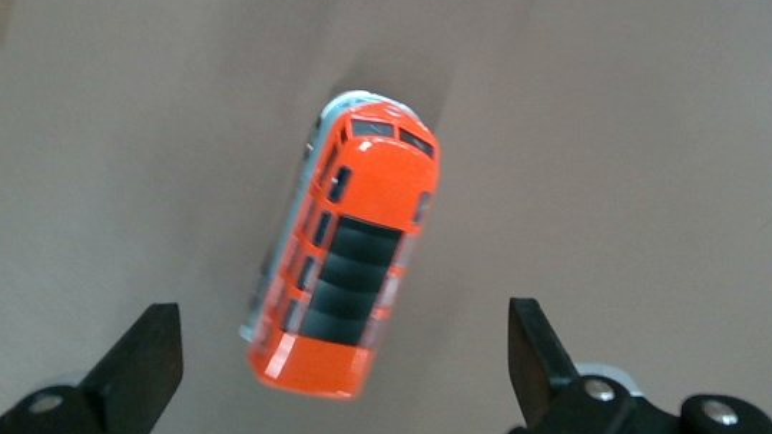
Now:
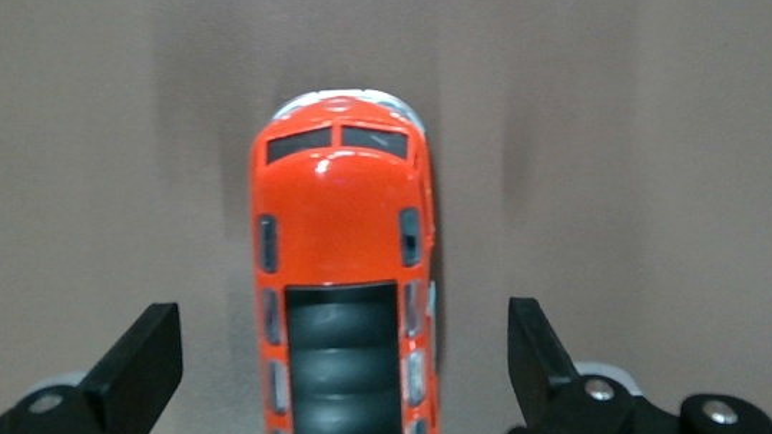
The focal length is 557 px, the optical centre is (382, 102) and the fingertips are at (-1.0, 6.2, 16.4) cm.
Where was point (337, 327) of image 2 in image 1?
[360, 247]
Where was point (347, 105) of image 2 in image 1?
[400, 113]
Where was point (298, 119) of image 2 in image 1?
[371, 111]
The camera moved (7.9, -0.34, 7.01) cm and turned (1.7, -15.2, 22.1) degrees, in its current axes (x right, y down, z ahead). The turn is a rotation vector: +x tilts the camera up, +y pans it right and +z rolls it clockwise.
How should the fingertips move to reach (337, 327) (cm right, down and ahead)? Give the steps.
In image 1: (360, 247)
Lens distortion: small
Corrected for the turn = (360, 247) rotated by (-1.7, 15.2, -22.1) degrees = (570, 239)
Disparity in x = 570 - 337 = 233 px
Pixels from centre = 570 - 382 = 188 px
Depth = (focal length × move right - pixels from centre × move ahead) / disparity = (557 × 7.9 - 188 × 7.01) / 233 = (4400.3 - 1317.88) / 233 = 3082.42 / 233 = 13.2 cm
Right of the camera = (x - centre x) × depth / focal length = (337 - 382) × 13.2 / 557 = -1.1 cm
Down from the camera = (y - centre y) × depth / focal length = (327 - 102) × 13.2 / 557 = 5.3 cm
From the fingertips = (right, down, depth) - fingertips = (-1.1, 5.3, 13.2) - (-1.0, 6.2, 16.4) = (-0.1, -0.9, -3.2) cm
Between the fingers? maybe
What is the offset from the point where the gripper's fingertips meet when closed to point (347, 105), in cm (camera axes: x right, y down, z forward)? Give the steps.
In image 1: (400, 113)
Lens distortion: small
Corrected for the turn = (400, 113) rotated by (-1.7, 15.2, -22.1) degrees = (555, 93)
Disparity in x = 555 - 347 = 208 px
Pixels from centre = 555 - 382 = 173 px
Depth = (focal length × move right - pixels from centre × move ahead) / disparity = (557 × 7.9 - 173 × 7.01) / 208 = (4400.3 - 1212.73) / 208 = 3187.57 / 208 = 15.3 cm
Right of the camera = (x - centre x) × depth / focal length = (347 - 382) × 15.3 / 557 = -1.0 cm
Down from the camera = (y - centre y) × depth / focal length = (105 - 102) × 15.3 / 557 = 0.1 cm
From the fingertips = (right, down, depth) - fingertips = (-1.0, 0.1, 15.3) - (-1.0, 6.2, 16.4) = (0.0, -6.1, -1.1) cm
Between the fingers? no
